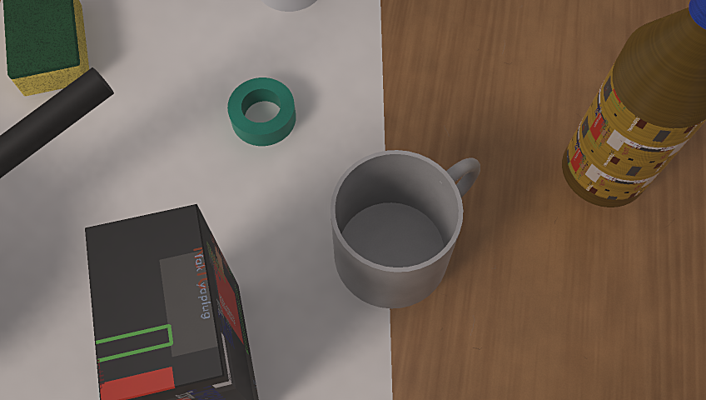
> Is distance camera to the mug near (397, 225) smaller than 20cm?
no
> Could you estimate how far the spot at pixel (653, 169) is from the camera?
50.2cm
> Please verify whether the lens is less than 90cm from the spot at pixel (285, 111).
yes
> Estimate how far from the lens the spot at pixel (217, 332) is.
36.7cm
> From the camera, how far is the spot at pixel (459, 206)?
46.8cm
> Please give distance of the spot at pixel (131, 122) from the mug near (397, 225).
23.9cm
> Estimate depth: the spot at pixel (390, 322).
52.4cm
